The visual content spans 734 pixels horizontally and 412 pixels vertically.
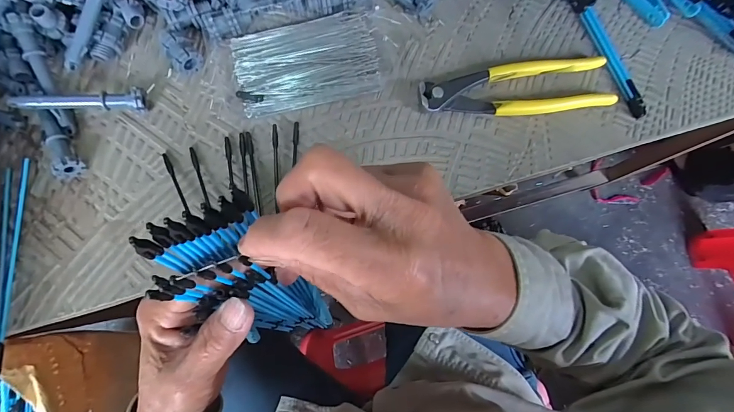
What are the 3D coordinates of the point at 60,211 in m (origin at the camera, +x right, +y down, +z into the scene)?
(-0.245, 0.005, 0.305)

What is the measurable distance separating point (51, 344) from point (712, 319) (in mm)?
1324

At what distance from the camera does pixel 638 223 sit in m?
1.02

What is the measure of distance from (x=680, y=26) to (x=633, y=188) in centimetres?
82.7

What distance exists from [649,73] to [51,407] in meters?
0.64

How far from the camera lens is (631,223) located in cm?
102.0

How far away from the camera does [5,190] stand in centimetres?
30.3

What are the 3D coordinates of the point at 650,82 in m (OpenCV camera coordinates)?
(0.250, -0.109, 0.336)

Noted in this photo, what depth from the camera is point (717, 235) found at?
904mm

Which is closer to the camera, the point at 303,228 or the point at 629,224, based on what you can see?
the point at 303,228

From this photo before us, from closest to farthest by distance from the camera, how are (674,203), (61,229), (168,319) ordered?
(168,319), (61,229), (674,203)

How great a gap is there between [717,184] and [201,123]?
1.00 metres

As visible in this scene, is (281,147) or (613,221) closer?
(281,147)

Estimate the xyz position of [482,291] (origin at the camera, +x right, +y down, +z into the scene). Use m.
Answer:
(0.055, 0.041, 0.182)

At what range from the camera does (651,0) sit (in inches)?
13.75

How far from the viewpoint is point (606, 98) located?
0.33 metres

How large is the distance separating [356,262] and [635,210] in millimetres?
1144

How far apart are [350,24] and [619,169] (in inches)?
32.58

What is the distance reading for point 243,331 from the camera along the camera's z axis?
19.2 cm

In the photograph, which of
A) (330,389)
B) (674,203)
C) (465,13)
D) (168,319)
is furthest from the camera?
(674,203)

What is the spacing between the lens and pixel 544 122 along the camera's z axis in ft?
1.09

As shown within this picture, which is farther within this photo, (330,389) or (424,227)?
(330,389)

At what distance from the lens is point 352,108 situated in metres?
0.33
